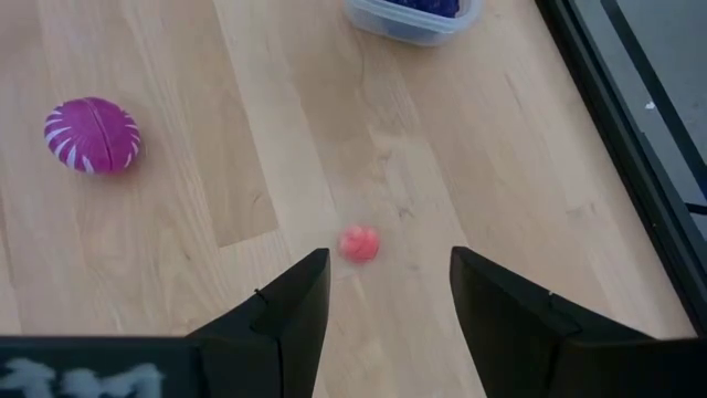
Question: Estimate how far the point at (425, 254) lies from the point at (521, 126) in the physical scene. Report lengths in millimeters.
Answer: Looks like 147 millimeters.

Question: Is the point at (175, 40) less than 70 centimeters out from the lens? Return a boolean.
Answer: True

